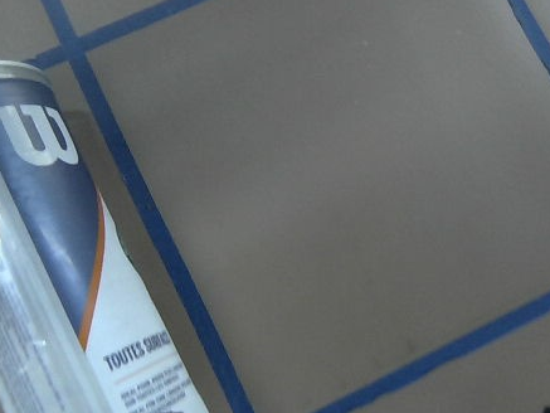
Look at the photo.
Say the depth of the spot at (76, 152). Reply in plain English.

Seen from the camera, the spot at (76, 152) lies at a depth of 0.266 meters.

Calculate the distance from the spot at (544, 209) to the spot at (465, 217). Reply in plain English.

Straight-line distance, the spot at (544, 209) to the spot at (465, 217): 0.044 meters.

How far back from the lens is the spot at (442, 79)? Reply in plain English.

Relative to the camera, the spot at (442, 79) sits at a depth of 0.325 meters.

How far away does the spot at (286, 346) sit from the point where this was shot? Reply in plain English.

The scene depth at the spot at (286, 346) is 0.302 meters.

